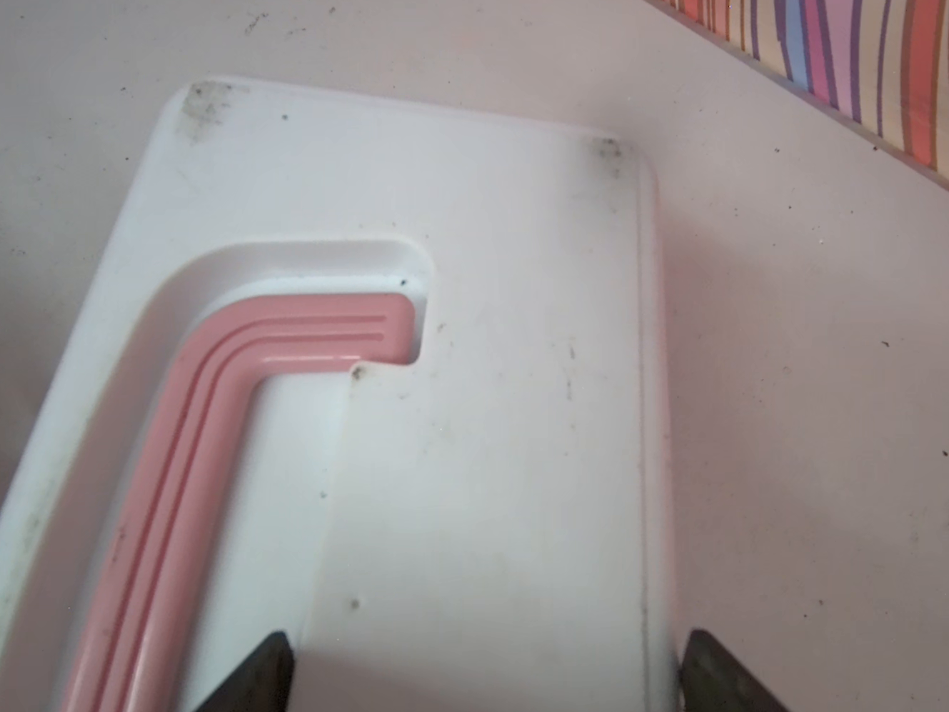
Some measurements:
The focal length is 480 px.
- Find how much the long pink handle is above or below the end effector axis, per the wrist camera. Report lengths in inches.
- The long pink handle is 1.8 inches up.
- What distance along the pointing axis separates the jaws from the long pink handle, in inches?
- That'd be 1.8 inches.
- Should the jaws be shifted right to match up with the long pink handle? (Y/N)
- N
